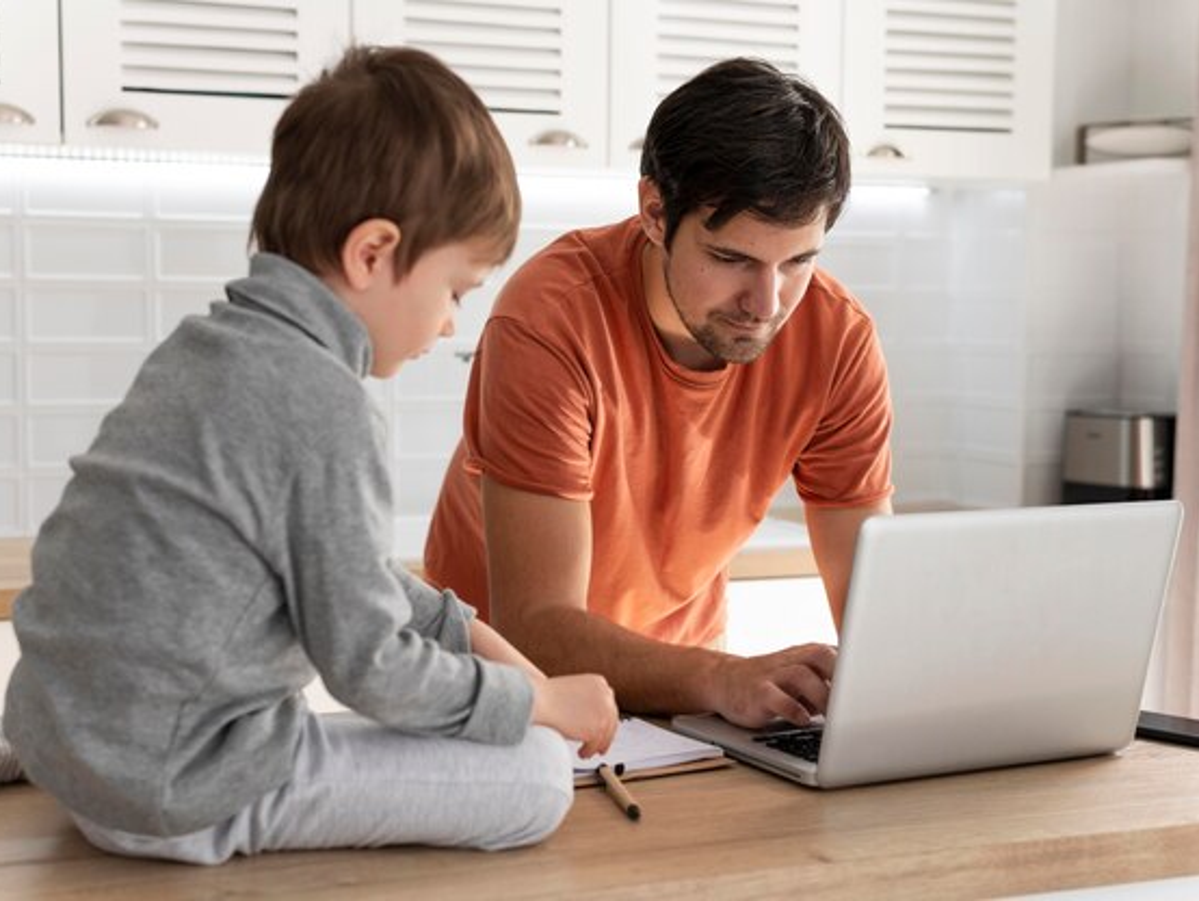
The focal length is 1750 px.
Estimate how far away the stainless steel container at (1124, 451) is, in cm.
391.8
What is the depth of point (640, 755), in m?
1.528
